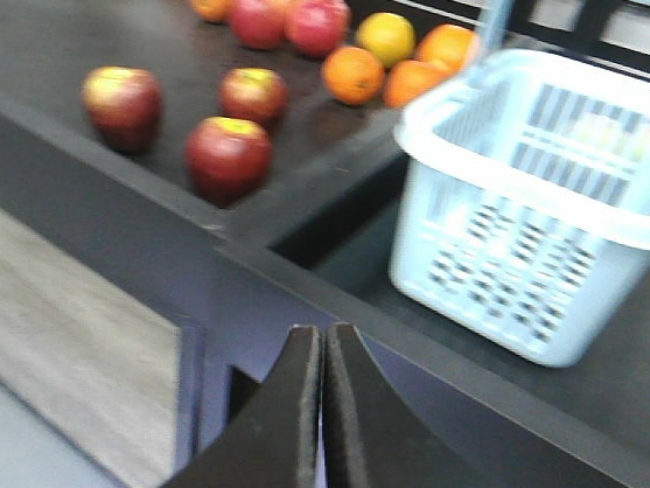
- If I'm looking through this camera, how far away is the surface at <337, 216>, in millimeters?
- Approximately 488 mm.
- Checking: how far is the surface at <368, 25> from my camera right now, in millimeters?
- Approximately 880 mm.
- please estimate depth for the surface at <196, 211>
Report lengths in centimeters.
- Approximately 42.6 cm.
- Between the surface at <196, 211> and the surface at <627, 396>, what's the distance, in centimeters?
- Approximately 34.5 cm.
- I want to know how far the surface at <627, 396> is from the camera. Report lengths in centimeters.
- Approximately 43.4 cm.
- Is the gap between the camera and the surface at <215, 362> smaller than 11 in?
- No.
